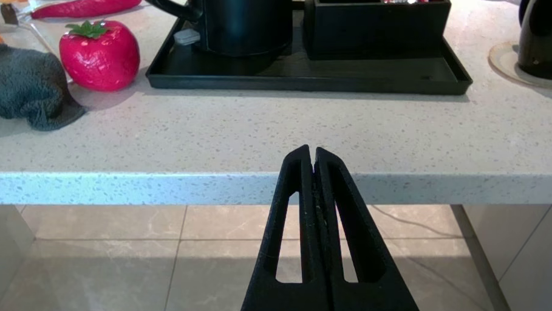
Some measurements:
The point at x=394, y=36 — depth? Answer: 0.511 m
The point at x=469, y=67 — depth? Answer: 0.502 m
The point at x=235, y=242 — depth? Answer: 1.438 m
